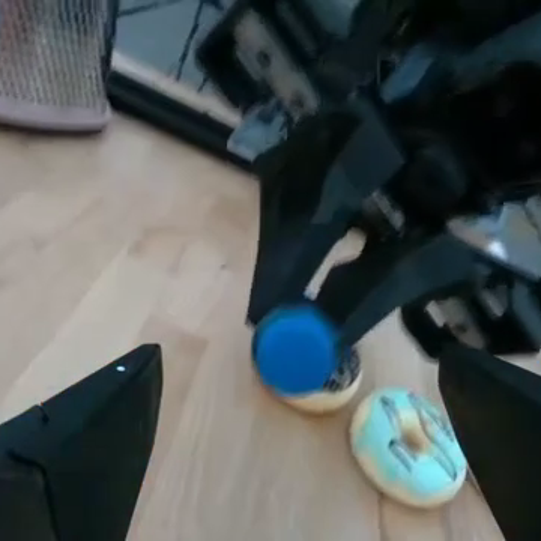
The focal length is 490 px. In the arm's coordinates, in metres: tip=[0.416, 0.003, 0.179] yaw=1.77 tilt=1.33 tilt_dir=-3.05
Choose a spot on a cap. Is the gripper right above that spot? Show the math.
Cap: at (295, 349)
Going straight down, the gripper lands at: (299, 360)
Gap right in the picture: about -0.002 m
Gap up in the picture: about -0.001 m
Picture right, in the arm's axes = (cos(yaw), sin(yaw)) = (cos(1.77), sin(1.77)) = (-0.198, 0.980)
Picture up, in the arm's axes = (-sin(yaw), cos(yaw)) = (-0.980, -0.198)
Move = gap right * picture right + gap up * picture up = -0.002 * (-0.198, 0.980) + (-0.001) * (-0.980, -0.198) = (0.001, -0.002) m
Target = tip + move = (0.416, 0.003) + (0.001, -0.002) = (0.417, 0.001) m
Length of the move = sqrt(0.001^2 + (-0.002)^2) = 0.002 m
Lined up (within 0.02 m)? 0.002 < 0.02, so yes
